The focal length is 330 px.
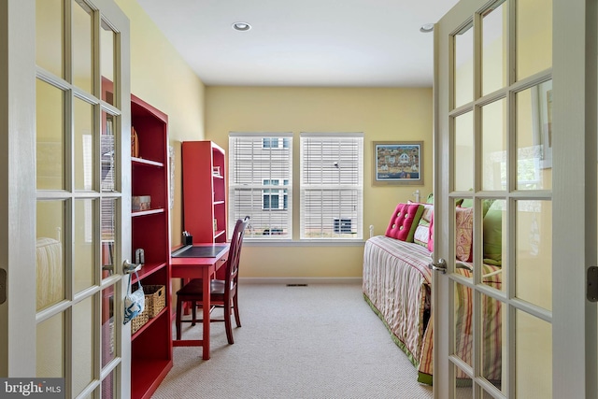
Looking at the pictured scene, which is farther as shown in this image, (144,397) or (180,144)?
(180,144)

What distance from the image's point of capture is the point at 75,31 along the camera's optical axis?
1.07 metres

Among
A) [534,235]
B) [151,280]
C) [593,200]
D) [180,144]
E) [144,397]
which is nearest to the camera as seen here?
[593,200]

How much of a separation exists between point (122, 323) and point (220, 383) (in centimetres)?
109

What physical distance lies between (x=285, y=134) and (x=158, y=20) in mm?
2143

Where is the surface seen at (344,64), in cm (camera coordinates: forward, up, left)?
(383, 155, -52)

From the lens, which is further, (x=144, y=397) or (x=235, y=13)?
(x=235, y=13)

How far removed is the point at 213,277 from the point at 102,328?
2317 millimetres

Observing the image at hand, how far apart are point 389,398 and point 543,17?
204 centimetres

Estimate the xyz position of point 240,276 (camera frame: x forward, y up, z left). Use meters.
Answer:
(4.63, -1.06, 0.81)

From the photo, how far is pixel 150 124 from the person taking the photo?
237 centimetres

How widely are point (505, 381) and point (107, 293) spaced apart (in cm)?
144

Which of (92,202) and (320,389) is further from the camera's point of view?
(320,389)

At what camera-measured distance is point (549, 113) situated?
934 mm

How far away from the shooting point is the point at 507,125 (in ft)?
3.58

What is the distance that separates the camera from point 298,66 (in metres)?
3.91

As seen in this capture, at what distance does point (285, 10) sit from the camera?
2.71 m

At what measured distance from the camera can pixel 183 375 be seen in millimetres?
2303

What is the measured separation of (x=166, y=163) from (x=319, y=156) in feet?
8.75

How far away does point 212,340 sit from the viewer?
112 inches

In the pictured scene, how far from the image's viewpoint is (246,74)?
4156mm

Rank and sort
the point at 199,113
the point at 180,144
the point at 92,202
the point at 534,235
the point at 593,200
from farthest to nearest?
the point at 199,113, the point at 180,144, the point at 92,202, the point at 534,235, the point at 593,200

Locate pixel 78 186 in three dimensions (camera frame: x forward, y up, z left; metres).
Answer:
(1.12, 0.04, 0.74)
